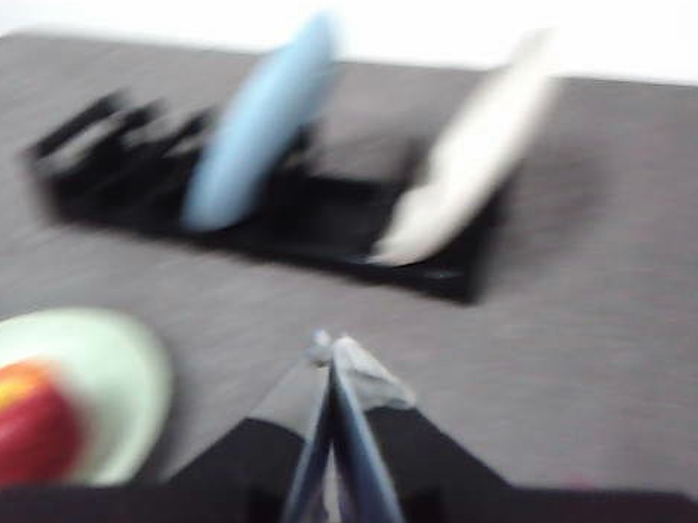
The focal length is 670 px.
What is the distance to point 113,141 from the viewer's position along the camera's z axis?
0.60 meters

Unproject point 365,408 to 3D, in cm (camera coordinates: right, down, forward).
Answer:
(0.2, 2.2, 10.2)

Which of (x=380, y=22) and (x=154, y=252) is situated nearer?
(x=154, y=252)

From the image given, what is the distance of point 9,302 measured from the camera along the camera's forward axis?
53.1cm

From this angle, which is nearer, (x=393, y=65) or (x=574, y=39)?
(x=574, y=39)

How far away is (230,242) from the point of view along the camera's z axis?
0.54 meters

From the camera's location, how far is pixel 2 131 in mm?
754

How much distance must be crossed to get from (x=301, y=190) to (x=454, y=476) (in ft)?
1.72

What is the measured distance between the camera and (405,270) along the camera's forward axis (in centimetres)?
50.2

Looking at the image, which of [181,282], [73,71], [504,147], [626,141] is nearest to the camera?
[504,147]

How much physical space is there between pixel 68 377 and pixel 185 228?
150 mm

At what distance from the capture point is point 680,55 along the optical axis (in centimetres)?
71.1

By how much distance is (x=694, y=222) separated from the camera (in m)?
0.55

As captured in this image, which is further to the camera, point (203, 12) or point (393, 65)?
point (203, 12)

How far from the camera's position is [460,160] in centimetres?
41.4

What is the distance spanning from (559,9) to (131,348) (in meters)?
0.57

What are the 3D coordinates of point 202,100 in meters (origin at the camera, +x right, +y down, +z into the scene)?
(-0.174, -0.192, 0.779)

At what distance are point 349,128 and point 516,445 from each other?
40.6 cm

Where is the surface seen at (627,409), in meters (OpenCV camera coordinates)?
(0.170, 0.090, 0.419)

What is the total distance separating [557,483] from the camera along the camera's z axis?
0.38 metres

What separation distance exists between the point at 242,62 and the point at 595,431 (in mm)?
643

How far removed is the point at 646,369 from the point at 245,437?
1.336 ft

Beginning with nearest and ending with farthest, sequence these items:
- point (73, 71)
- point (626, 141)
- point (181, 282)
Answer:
point (181, 282)
point (626, 141)
point (73, 71)
